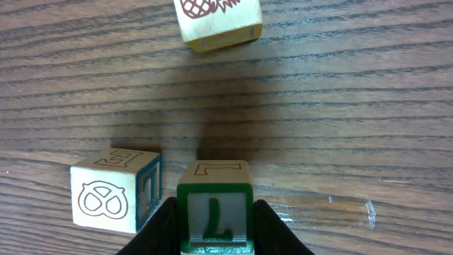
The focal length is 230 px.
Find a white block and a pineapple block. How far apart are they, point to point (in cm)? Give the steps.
White block: at (117, 176), depth: about 9.7 cm
Pineapple block: at (221, 23), depth: about 8.1 cm
Offset across the image: about 7.3 cm
Depth offset = 9.7 - 8.1 = 1.6 cm
Distance = sqrt(offset across the image^2 + depth offset^2) = sqrt(7.3^2 + 1.6^2) = 7.5 cm
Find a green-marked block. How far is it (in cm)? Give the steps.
Pixel: (214, 192)
Opposite edges: (178, 207), (252, 207)
Apparent span = 252 - 178 = 74 px
Physical span: about 2.7 cm
Distance from the camera = focal length * physical span / apparent span = 230 * 2.7 / 74 = 8.4 cm
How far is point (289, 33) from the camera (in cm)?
10.7
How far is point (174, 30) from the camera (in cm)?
11.2
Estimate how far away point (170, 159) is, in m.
0.125
